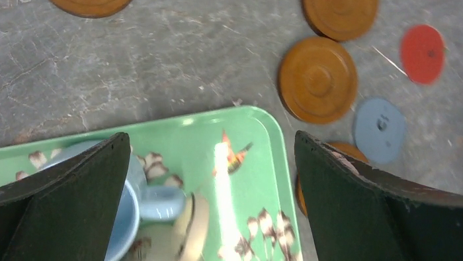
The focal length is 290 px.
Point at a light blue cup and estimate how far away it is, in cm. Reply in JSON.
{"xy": [150, 203], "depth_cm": 23.9}
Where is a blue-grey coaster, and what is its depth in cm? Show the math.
Location: (379, 122)
Edges: (371, 160), (386, 100)
Span in pixels = √((386 - 371)² + (160 - 100)²) = 62 px
Physical span ≈ 8.5 cm
Distance = focal length · physical span / span in pixels = 290 · 8.5 / 62 = 39.8 cm
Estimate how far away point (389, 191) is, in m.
0.074
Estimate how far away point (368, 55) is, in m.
0.385
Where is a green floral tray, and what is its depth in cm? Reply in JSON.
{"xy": [253, 234], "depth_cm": 33.7}
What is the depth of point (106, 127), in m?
0.306
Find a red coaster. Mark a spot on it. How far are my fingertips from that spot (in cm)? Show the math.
Where the fingertips would meet: at (210, 138), depth ≈ 14.9 cm
Red coaster: at (422, 47), depth ≈ 40.6 cm
Forward = object depth - fingertip depth = 40.6 - 14.9 = 25.7 cm
Right of the fingertips ≈ 30.1 cm
Down from the fingertips ≈ -9.8 cm
Distance = √(forward² + right² + down²) = √(25.7² + 30.1² + (-9.8)²) = 40.8 cm
